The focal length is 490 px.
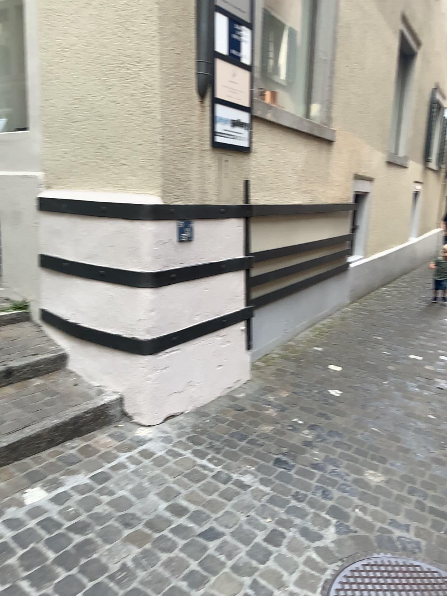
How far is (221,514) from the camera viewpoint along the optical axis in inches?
81.9

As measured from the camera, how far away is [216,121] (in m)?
2.92

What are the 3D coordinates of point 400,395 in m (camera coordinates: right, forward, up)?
(1.29, 3.58, -0.76)

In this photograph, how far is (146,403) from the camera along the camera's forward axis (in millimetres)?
2715

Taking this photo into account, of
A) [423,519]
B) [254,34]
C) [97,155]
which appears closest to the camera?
[423,519]

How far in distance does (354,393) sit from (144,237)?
1.93 metres

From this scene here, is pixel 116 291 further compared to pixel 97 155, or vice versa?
pixel 97 155

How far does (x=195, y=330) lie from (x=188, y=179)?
2.90 feet

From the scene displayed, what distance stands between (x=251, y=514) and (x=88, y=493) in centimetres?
70

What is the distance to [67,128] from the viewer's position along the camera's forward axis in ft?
9.71

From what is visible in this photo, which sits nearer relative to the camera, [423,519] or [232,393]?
[423,519]

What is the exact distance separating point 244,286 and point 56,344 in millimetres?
1276

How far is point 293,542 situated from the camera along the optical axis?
6.48 feet

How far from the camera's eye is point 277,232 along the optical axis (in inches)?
166

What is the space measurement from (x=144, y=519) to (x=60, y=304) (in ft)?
4.87

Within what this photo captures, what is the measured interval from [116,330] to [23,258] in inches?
44.9

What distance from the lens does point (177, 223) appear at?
2.69 meters

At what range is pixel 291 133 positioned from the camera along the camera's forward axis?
4.22 metres

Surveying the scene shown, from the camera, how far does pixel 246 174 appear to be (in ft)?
11.2

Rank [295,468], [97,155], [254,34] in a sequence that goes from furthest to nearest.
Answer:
[254,34] > [97,155] > [295,468]

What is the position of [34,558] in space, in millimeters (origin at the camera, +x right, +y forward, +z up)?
(-655, 1724, -933)

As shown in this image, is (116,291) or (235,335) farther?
(235,335)

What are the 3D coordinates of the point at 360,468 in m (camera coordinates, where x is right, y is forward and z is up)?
(0.71, 2.55, -0.91)
